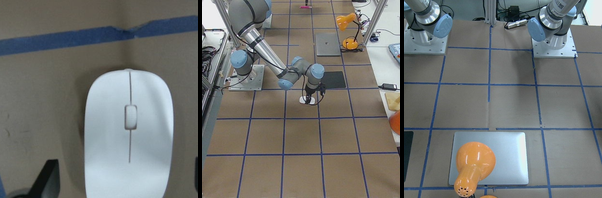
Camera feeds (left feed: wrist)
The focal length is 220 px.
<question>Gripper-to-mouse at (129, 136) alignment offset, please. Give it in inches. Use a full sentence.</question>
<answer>Centering the claw on the mouse at (129, 136) means moving it 0.0 in to the right and 1.0 in up.</answer>
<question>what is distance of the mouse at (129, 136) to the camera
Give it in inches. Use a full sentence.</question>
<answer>The mouse at (129, 136) is at a depth of 5.7 in.</answer>
